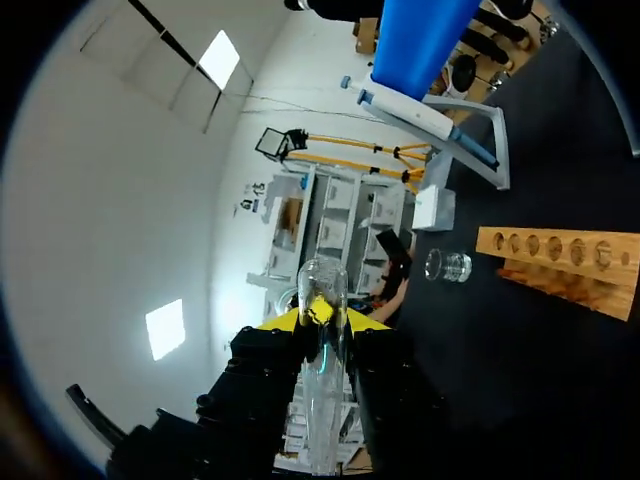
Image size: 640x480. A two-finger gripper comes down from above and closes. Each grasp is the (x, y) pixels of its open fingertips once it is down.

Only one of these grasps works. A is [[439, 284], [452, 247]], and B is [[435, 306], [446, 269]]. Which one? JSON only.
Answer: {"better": "A", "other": "finger_hits_object"}

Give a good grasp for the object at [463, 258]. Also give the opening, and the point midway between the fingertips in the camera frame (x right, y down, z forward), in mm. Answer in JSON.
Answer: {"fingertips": [[442, 286], [448, 246]], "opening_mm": 82, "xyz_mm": [245, 66, 370]}

